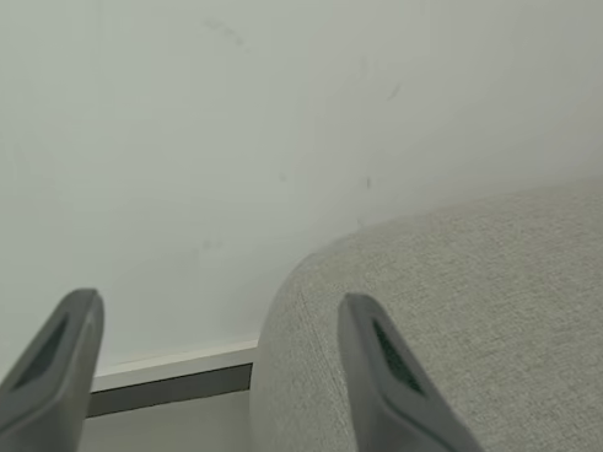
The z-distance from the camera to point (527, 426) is 237 mm.
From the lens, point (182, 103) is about 568 mm away.
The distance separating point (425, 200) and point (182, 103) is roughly 283 mm.
